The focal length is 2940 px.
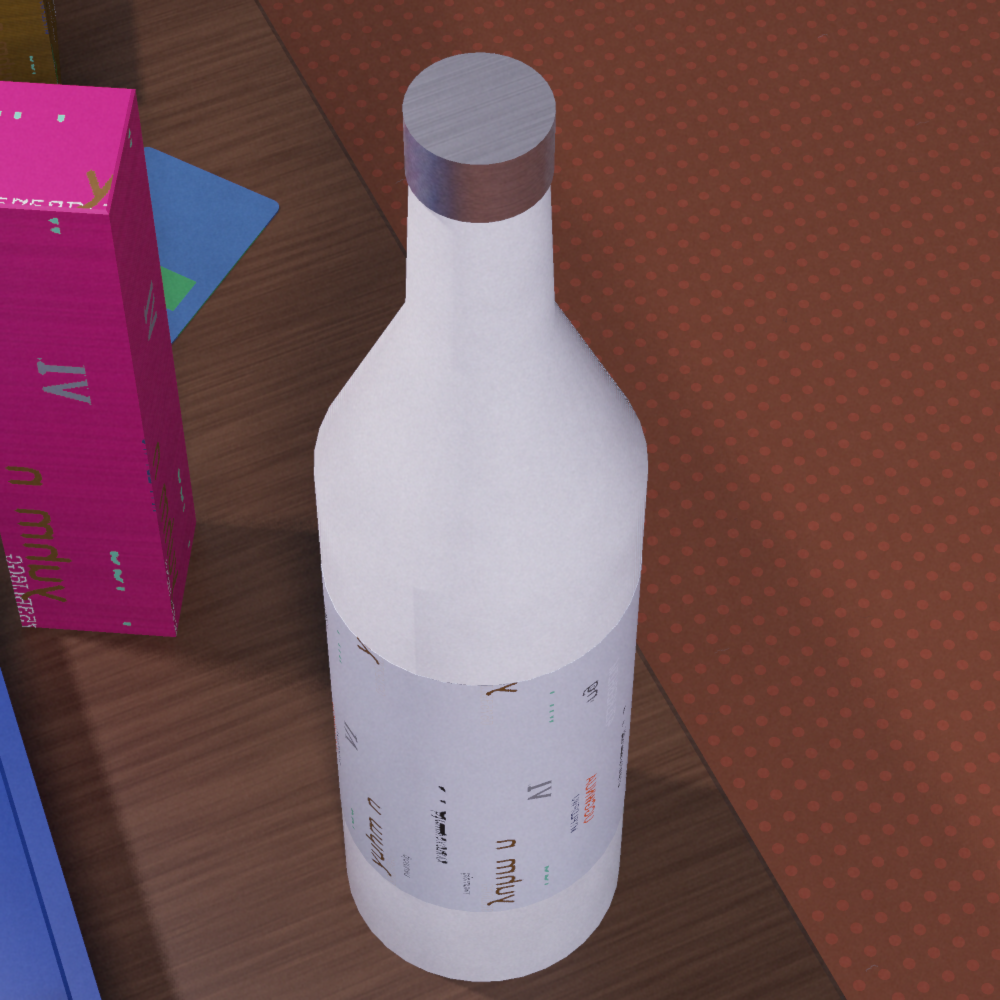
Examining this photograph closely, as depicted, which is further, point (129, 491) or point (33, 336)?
point (129, 491)

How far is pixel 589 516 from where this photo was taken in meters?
0.646

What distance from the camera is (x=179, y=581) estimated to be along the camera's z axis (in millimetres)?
860

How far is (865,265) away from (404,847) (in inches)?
48.26

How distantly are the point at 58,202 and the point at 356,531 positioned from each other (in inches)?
4.90

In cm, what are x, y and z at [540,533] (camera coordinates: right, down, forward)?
(0.9, 0.7, 64.0)

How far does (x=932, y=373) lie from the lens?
6.126 ft

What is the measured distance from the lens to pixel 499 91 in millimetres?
577

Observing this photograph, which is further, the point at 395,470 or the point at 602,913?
the point at 602,913

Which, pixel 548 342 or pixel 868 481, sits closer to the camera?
pixel 548 342

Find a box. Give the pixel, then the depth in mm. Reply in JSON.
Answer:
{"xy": [87, 371], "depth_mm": 761}

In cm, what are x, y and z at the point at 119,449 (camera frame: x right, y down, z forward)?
(-10.2, -1.4, 78.7)

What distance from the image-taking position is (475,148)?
568 millimetres

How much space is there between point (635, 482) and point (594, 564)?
2.1cm

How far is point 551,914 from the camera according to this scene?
775mm

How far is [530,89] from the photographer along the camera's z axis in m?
0.577

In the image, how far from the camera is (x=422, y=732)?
696mm

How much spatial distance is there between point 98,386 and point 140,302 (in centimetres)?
2.5
